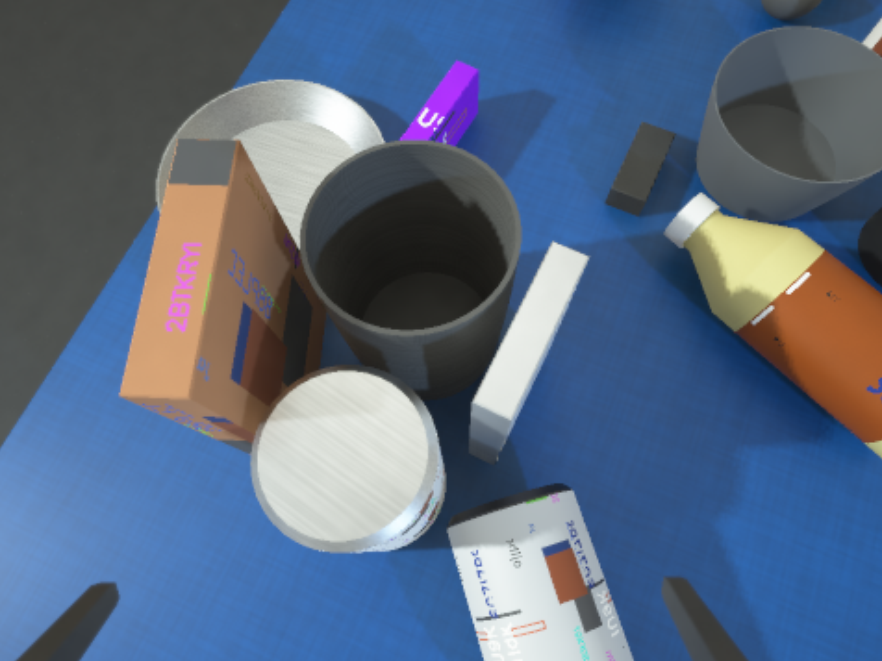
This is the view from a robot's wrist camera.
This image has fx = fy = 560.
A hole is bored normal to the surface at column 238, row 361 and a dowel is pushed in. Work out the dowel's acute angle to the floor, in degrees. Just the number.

0

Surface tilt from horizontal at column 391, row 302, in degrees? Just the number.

0

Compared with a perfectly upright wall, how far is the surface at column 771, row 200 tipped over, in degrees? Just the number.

13

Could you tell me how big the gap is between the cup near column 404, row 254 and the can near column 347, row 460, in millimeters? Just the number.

12

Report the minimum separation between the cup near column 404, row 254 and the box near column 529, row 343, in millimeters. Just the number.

9

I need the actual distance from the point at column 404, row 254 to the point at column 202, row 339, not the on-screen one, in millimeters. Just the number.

166

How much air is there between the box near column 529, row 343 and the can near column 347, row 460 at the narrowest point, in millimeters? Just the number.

16

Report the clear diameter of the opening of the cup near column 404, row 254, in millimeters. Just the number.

89

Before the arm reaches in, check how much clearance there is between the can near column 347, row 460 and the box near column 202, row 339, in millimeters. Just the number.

7

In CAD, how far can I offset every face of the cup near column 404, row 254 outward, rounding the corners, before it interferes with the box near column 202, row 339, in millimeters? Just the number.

17

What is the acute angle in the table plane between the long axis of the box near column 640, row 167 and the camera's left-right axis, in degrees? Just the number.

64

